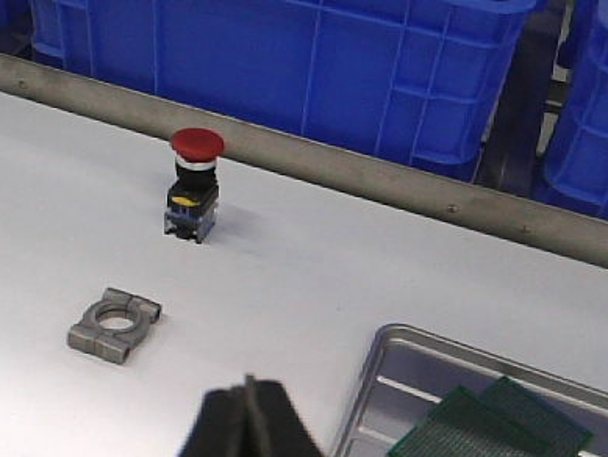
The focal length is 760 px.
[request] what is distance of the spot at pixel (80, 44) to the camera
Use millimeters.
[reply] 666 mm
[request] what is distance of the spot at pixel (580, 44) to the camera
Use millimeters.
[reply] 595 mm
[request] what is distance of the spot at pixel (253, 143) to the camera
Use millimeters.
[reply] 655 mm
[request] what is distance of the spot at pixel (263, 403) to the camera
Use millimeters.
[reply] 106 mm
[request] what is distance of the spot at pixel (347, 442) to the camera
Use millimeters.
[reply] 421 mm
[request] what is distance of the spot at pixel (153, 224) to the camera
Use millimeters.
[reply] 566 mm
